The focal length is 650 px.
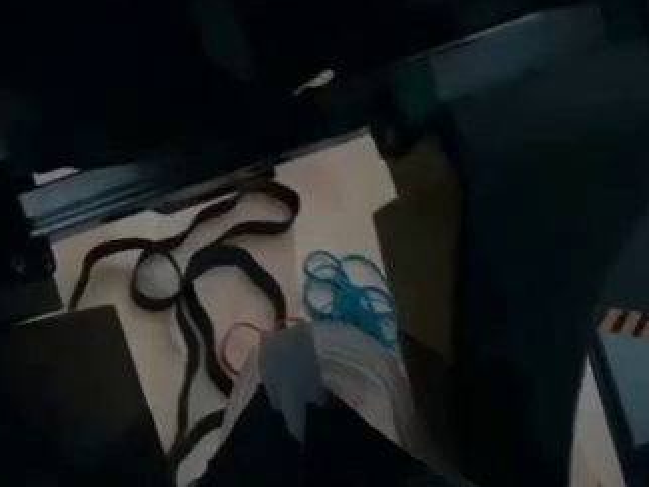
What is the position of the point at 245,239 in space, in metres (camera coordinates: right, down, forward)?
(-0.056, -0.002, 0.451)

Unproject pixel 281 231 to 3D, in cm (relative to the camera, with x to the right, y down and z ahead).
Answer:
(-3.2, -0.8, 46.7)

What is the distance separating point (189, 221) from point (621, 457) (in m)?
0.35

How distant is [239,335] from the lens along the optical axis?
1.338ft

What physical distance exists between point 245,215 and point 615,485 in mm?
321

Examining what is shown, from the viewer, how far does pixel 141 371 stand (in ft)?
1.21

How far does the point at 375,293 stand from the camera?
46.7 centimetres

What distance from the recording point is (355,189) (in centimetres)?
52.0

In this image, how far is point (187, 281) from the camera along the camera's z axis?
0.41 meters

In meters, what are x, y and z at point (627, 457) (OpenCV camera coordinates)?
(0.217, 0.155, 0.486)

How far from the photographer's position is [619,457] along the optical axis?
483 mm

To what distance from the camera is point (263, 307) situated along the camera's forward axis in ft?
1.40

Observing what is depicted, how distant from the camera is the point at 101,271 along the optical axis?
394 mm

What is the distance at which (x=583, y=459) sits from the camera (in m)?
0.47
